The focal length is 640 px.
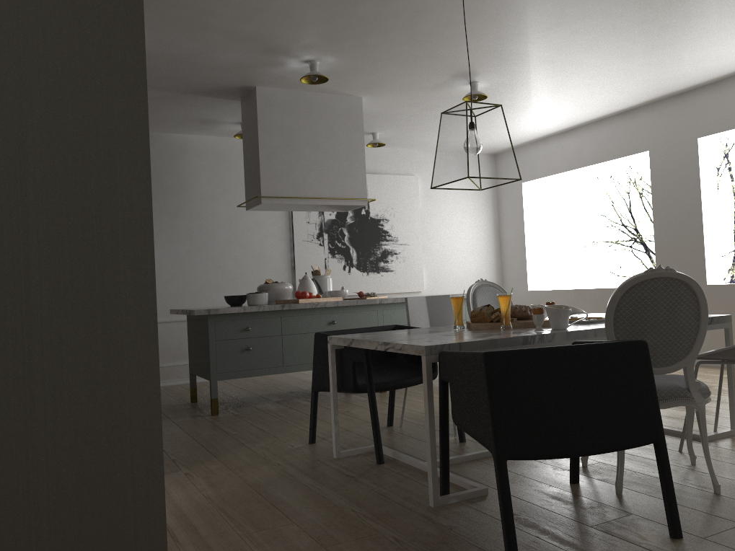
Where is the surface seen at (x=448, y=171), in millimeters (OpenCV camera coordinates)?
(375, -484, 2972)

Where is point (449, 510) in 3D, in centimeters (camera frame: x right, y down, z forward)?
(29, 83, 227)

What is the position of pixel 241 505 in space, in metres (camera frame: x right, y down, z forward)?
(-0.48, 0.87, 2.43)

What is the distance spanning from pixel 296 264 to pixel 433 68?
267cm

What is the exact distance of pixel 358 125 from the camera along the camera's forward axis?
521cm

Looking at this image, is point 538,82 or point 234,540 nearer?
point 234,540

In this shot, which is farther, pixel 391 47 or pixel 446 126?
pixel 391 47

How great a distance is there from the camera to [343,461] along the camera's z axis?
2.98 metres

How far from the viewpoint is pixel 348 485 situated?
2.61m

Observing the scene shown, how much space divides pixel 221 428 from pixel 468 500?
198 cm

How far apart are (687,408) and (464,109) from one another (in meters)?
1.60

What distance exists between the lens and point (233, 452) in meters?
3.27

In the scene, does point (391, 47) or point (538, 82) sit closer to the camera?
point (391, 47)

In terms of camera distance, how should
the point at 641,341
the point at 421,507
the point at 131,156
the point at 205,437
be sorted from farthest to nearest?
the point at 205,437, the point at 421,507, the point at 641,341, the point at 131,156

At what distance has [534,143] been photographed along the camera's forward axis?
725 centimetres

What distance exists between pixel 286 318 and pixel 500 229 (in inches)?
159

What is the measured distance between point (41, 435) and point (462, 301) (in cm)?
252

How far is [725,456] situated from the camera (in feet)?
9.04

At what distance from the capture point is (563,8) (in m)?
3.72

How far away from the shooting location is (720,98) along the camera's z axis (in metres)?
5.29

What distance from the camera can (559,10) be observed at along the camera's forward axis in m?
3.75

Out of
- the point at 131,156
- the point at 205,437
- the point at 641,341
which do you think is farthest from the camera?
the point at 205,437

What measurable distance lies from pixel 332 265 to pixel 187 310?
2.55 metres
